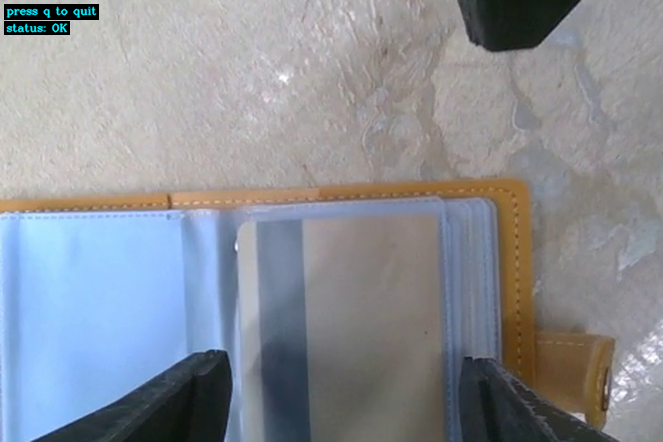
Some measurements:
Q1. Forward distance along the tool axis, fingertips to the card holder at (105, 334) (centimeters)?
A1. It's 2.1 centimeters.

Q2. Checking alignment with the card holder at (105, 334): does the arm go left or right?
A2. Left, that's it.

